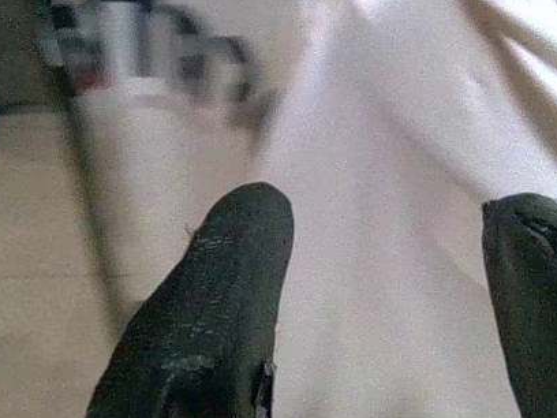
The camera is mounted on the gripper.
the point at (533, 267) observed depth (millimetres): 76
deeper object, the point at (4, 377) vs the point at (356, 60): point at (4, 377)
depth at the point at (459, 90) (millimetres): 207
